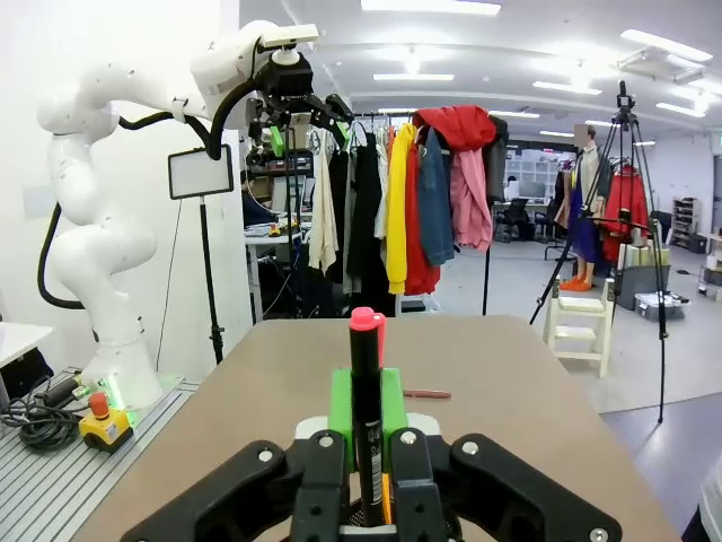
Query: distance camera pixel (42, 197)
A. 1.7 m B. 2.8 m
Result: A. 1.7 m
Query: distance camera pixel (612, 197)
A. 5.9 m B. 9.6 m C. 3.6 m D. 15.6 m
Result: C. 3.6 m
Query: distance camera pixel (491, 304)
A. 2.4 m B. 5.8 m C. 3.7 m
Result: C. 3.7 m
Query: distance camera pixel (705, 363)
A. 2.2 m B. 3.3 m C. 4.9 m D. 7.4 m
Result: A. 2.2 m
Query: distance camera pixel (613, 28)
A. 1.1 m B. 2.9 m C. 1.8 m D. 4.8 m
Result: B. 2.9 m
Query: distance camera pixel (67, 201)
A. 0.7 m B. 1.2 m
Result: A. 0.7 m
